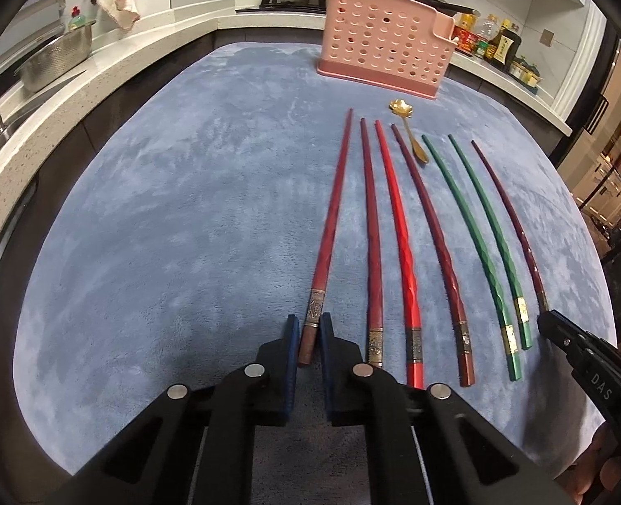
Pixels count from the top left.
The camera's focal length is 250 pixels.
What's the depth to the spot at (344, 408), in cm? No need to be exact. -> 7
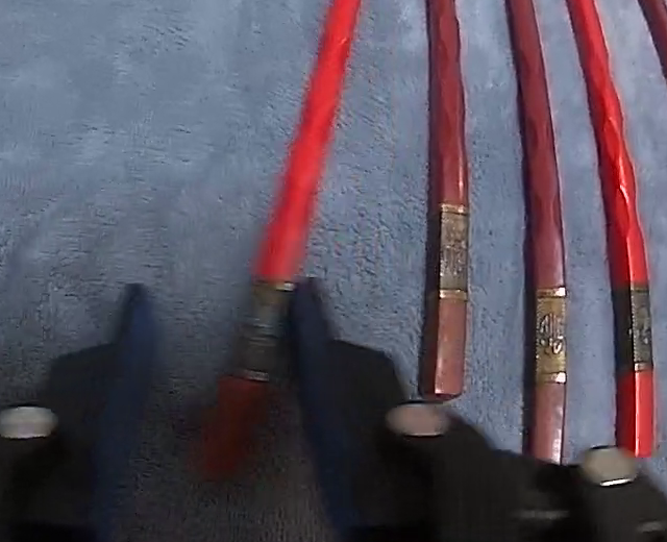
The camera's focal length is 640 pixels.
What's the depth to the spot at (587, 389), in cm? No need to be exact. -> 14
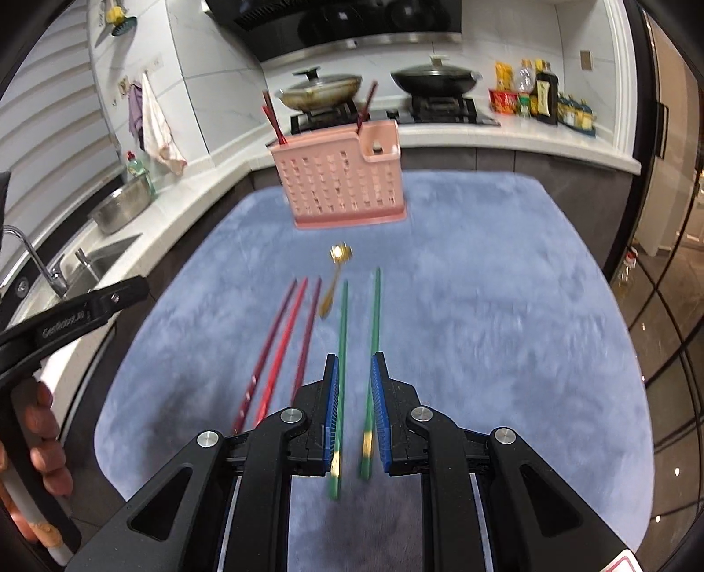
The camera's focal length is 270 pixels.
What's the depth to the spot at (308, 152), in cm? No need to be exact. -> 34
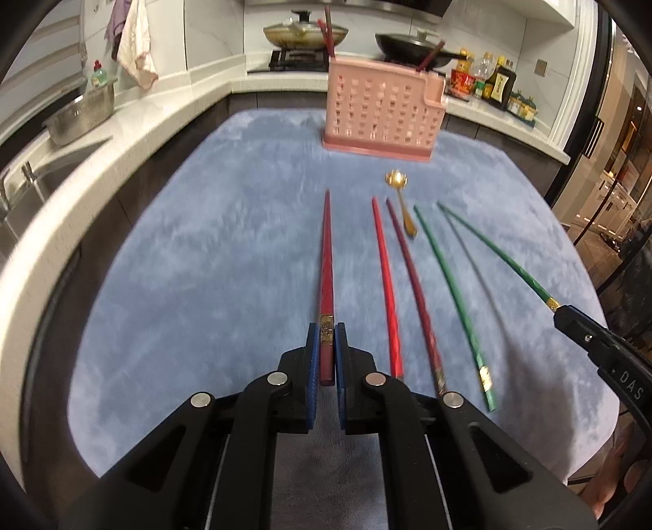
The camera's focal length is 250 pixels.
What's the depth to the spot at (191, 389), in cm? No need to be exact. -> 15
